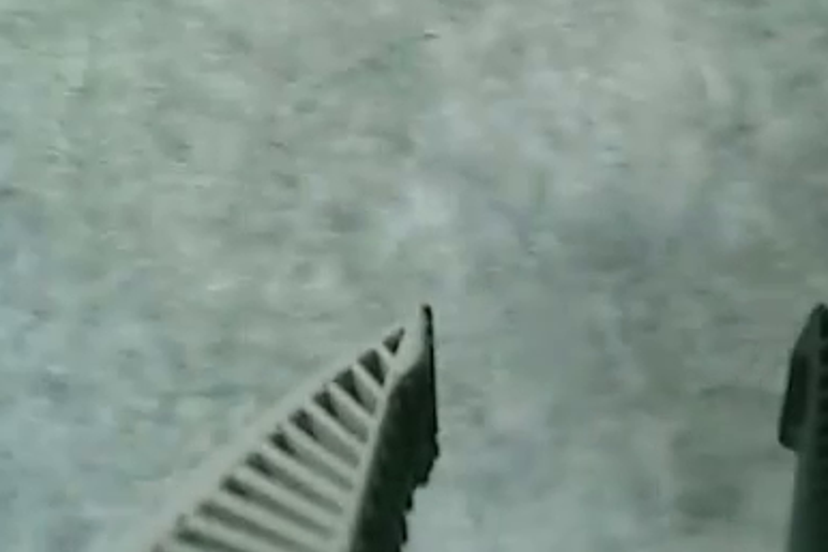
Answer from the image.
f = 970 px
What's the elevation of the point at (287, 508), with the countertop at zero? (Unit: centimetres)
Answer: About 9.1 cm
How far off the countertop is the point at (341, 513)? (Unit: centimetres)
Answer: About 9.1 cm
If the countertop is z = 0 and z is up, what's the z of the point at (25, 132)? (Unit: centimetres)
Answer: About 0.0 cm
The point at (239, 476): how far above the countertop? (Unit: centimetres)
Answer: About 8.8 cm
